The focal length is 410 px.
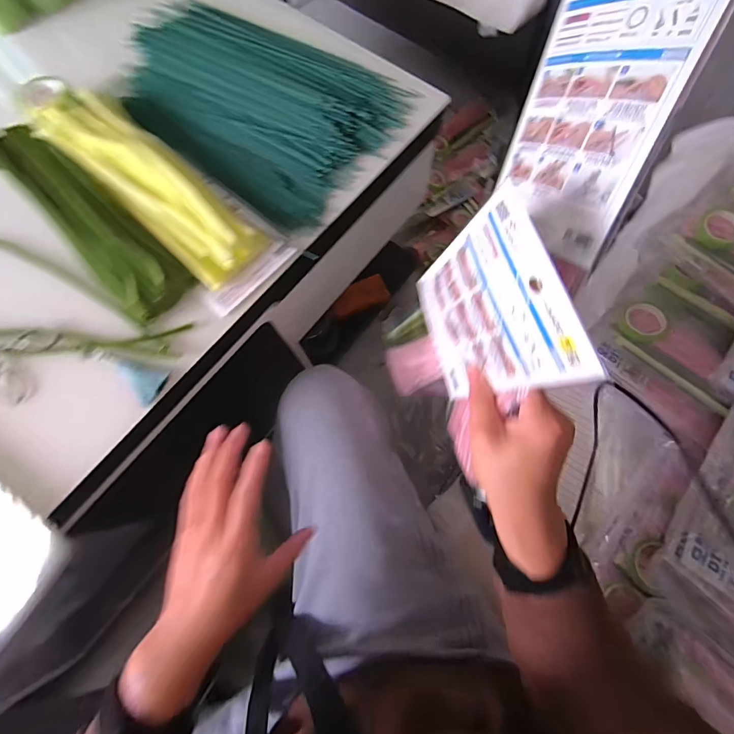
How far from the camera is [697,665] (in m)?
0.396

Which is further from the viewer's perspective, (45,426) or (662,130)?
(45,426)

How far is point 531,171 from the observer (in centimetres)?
26.0

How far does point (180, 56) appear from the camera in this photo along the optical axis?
53.9 centimetres

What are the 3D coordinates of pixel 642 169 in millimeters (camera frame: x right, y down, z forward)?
(149, -107, 201)

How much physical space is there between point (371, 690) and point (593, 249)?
0.434m

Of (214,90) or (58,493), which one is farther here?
(214,90)

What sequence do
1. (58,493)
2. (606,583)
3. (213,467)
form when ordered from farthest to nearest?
(606,583) > (58,493) > (213,467)

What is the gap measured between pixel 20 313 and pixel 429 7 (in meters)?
1.170

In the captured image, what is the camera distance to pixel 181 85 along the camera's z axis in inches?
20.73

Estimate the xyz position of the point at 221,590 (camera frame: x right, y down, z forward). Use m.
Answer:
(-0.105, 0.162, 0.327)

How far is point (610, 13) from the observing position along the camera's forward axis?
212 millimetres

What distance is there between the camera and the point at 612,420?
544 millimetres

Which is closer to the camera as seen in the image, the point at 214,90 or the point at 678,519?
the point at 678,519

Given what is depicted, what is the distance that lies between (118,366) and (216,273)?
134 mm

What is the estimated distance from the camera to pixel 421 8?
99.3 centimetres

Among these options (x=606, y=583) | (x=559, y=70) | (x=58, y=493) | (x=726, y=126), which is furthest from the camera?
(x=726, y=126)

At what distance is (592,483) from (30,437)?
25.38 inches

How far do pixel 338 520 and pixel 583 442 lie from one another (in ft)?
1.118

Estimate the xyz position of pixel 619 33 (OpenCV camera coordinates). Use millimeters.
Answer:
(146, -193, 208)

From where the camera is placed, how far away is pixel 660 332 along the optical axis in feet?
1.694

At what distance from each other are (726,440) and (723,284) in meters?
0.226

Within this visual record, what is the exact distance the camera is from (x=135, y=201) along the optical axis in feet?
1.481
